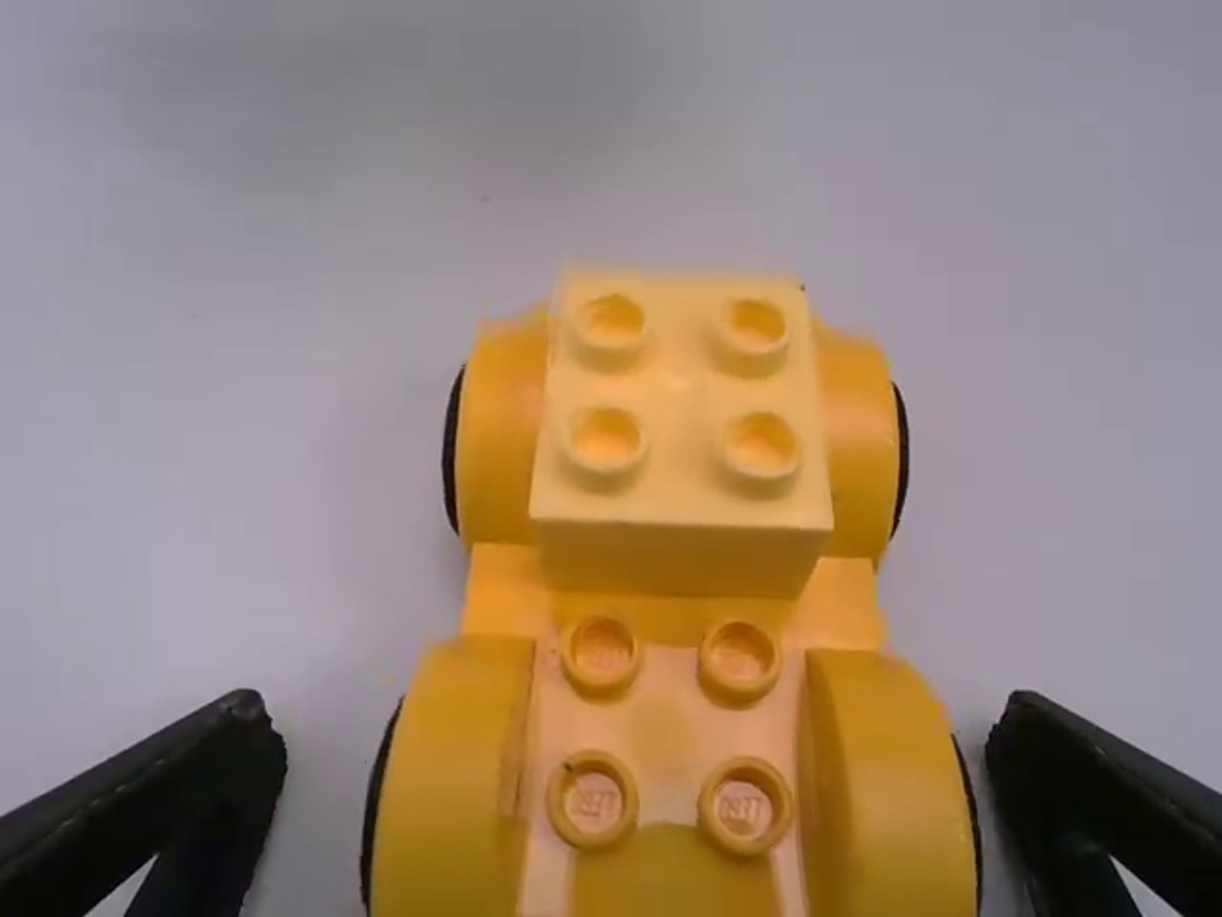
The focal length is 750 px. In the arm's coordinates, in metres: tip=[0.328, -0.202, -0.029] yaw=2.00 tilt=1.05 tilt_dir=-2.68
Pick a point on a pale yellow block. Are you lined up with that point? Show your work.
Pale yellow block: pixel (680, 438)
Spot straight below the gripper: (631, 736)
Gap right in the image ≈ 0.008 m
Gap up in the image ≈ 0.025 m
Image right, in the arm's axes = (cos(yaw), sin(yaw)) = (cos(2.00), sin(2.00)) = (-0.416, 0.909)
Image up, in the arm's axes = (-sin(yaw), cos(yaw)) = (-0.909, -0.416)
Move = gap right · image right + gap up · image up = 0.008 · (-0.416, 0.909) + 0.025 · (-0.909, -0.416) = (-0.026, -0.003) m
New position = tip + move = (0.328, -0.202) + (-0.026, -0.003) = (0.302, -0.205) m
Length of the move = √((-0.026)² + (-0.003)²) = 0.026 m
Lined up (within 0.02 m)? 0.026 ≥ 0.02, so no
